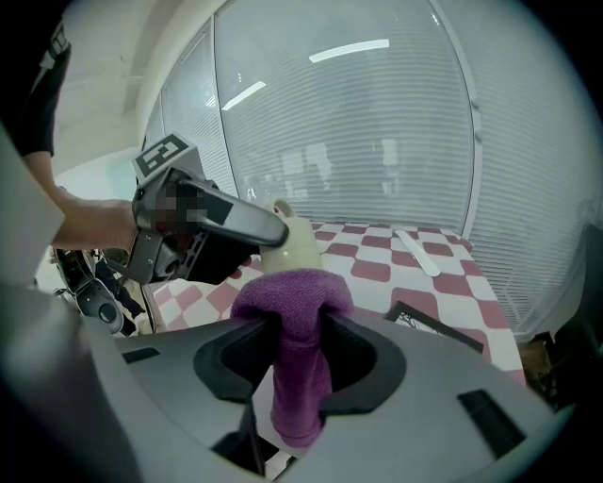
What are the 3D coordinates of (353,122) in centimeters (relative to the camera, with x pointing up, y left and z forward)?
(40.9, -18.9, 39.8)

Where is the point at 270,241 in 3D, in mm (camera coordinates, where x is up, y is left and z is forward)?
(-1, 23, 110)

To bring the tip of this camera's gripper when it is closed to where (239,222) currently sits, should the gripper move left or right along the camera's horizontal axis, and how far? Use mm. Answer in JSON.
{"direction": "left", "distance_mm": 39}

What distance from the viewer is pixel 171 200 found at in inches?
3.91

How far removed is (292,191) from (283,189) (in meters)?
0.05

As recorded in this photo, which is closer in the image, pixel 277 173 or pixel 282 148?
pixel 282 148

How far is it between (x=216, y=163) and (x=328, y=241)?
0.88 meters

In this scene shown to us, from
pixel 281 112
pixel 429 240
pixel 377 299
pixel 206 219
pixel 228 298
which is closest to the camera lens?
pixel 206 219

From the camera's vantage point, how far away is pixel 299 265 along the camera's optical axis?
0.11m

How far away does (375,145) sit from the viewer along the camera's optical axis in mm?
405

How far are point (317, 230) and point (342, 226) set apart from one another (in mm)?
96

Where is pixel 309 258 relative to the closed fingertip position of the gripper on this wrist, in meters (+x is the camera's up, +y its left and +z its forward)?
(0.038, -0.015, 0.010)

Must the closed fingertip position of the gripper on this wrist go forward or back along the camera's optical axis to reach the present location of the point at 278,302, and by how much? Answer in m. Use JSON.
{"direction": "back", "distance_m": 0.026}

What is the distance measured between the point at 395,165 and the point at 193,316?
710 mm

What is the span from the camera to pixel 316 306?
81mm

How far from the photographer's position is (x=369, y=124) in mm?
379

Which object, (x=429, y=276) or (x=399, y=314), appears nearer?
(x=399, y=314)

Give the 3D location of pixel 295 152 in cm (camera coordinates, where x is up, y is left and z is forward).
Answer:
(36.9, 1.9, 55.1)

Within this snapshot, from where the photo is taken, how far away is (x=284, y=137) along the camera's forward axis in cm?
54.0

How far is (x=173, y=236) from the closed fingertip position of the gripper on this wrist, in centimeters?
13.1

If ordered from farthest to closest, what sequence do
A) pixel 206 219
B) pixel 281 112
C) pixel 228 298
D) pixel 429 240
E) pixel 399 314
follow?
pixel 281 112 > pixel 429 240 > pixel 228 298 > pixel 399 314 > pixel 206 219

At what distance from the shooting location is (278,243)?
113 millimetres

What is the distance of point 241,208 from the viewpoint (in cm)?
10.5

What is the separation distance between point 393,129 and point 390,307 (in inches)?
20.56

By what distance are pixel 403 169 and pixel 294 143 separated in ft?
1.42

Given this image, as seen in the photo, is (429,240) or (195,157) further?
(429,240)

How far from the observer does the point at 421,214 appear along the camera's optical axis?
42.2 cm
